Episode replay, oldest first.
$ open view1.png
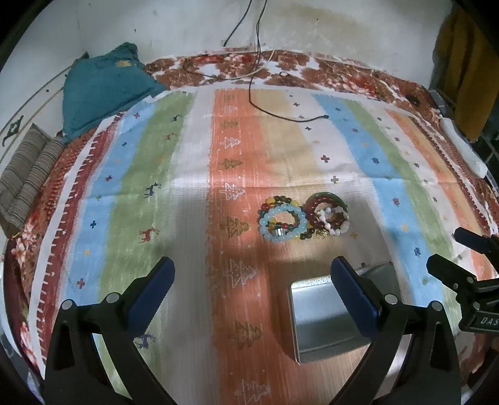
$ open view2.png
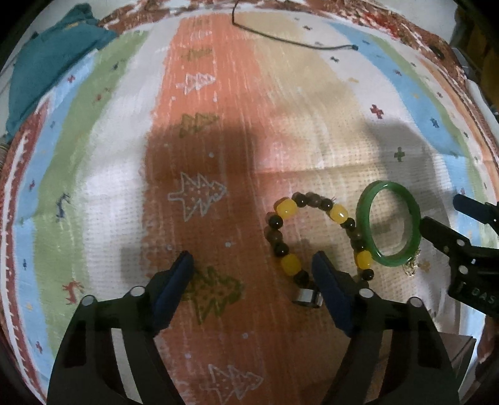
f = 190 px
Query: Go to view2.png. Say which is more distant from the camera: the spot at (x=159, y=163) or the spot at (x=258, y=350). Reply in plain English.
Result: The spot at (x=159, y=163).
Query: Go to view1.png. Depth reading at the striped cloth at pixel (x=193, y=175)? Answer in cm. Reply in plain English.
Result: The camera is 32.3 centimeters from the striped cloth at pixel (x=193, y=175).
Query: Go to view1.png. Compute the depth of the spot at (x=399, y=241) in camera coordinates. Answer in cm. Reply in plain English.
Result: Somewhere near 26.9 centimeters.
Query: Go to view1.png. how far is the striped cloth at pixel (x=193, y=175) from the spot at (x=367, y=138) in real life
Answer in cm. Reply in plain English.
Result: The distance is about 44.1 centimeters.
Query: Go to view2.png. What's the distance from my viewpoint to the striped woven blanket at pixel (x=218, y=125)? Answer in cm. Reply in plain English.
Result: Close to 14.5 centimeters.
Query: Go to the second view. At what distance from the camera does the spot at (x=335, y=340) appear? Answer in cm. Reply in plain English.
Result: About 10.1 centimeters from the camera.
